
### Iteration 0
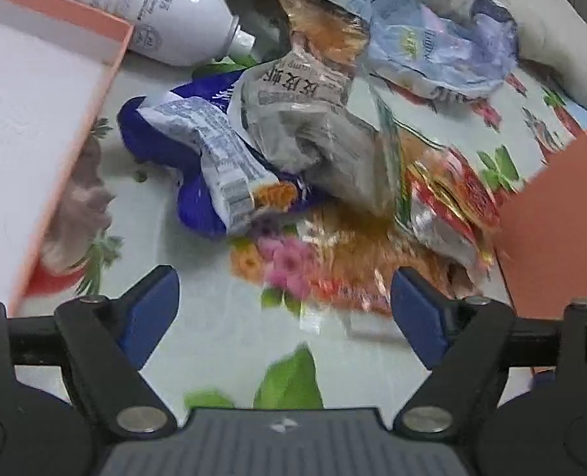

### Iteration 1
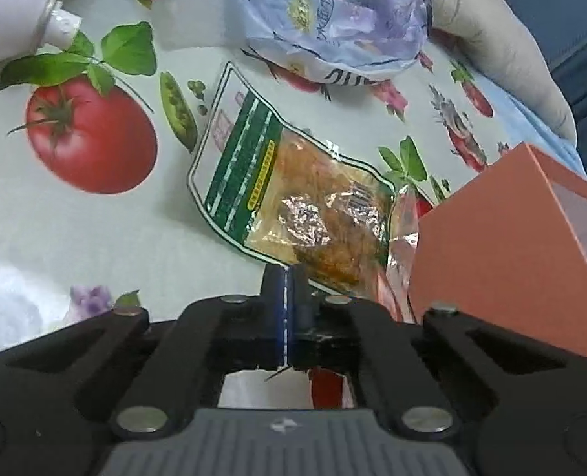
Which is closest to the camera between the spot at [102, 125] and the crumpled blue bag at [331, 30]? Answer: The spot at [102, 125]
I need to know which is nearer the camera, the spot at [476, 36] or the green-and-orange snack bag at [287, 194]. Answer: The green-and-orange snack bag at [287, 194]
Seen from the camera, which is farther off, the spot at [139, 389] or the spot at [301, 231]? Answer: The spot at [301, 231]
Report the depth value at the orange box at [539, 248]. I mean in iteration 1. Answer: 24.6 centimeters
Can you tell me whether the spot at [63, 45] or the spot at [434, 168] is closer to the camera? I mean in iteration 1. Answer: The spot at [63, 45]
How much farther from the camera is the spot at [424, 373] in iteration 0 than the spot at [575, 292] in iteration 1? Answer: 4.1 centimeters
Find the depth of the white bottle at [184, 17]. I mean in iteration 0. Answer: 25.9 centimeters
